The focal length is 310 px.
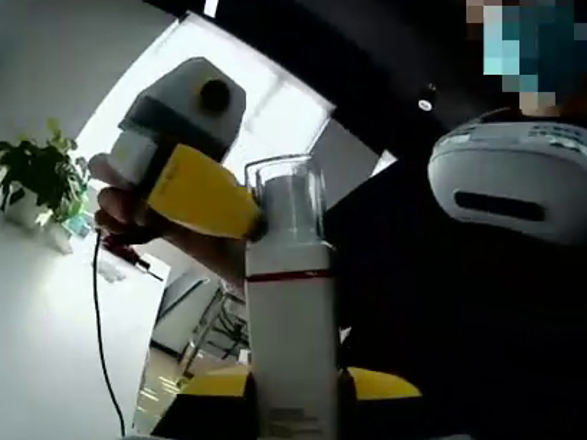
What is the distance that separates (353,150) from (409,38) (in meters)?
1.27

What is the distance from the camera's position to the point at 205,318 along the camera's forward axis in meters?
2.34

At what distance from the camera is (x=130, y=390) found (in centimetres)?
42.3

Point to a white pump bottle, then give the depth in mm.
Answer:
(294, 363), 96 mm

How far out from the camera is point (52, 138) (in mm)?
781

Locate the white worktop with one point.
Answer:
[7, 378]

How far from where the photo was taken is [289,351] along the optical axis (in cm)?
9.7

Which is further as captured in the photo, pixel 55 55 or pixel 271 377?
pixel 55 55

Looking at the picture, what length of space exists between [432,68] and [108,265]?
2.50 meters

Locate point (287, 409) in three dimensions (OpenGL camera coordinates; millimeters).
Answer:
(-2, -66, -92)

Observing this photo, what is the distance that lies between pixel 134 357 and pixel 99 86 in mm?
2451

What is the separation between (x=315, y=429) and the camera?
0.292 ft

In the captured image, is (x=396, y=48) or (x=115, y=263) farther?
(x=396, y=48)

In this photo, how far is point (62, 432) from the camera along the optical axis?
0.22m

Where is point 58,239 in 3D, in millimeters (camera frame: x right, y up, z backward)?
(-801, -57, -806)

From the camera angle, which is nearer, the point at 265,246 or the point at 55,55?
the point at 265,246

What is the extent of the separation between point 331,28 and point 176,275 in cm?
239.4

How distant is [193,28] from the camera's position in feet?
7.74

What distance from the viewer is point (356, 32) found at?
2062 mm
